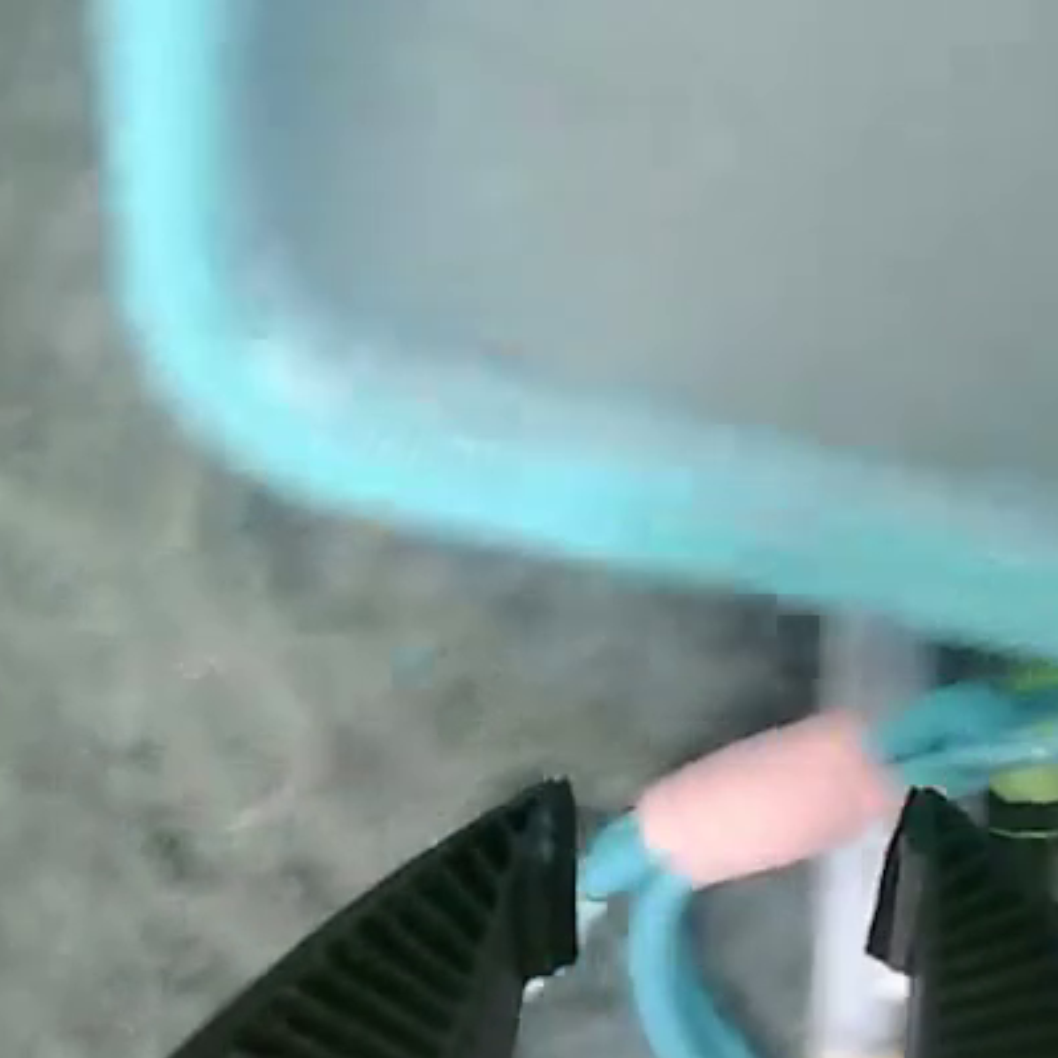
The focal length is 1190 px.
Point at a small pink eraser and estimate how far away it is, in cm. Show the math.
Location: (788, 794)
Edge pixels: (649, 848), (876, 758)
Span in the image = sqrt((876 - 649)**2 + (848 - 758)**2) = 244 px
Actual span ~ 3.2 cm
Depth = focal length * actual span / span in the image = 1190 * 3.2 / 244 = 15.6 cm
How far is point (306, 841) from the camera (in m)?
0.161
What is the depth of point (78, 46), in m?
0.126
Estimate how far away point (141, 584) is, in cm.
14.8
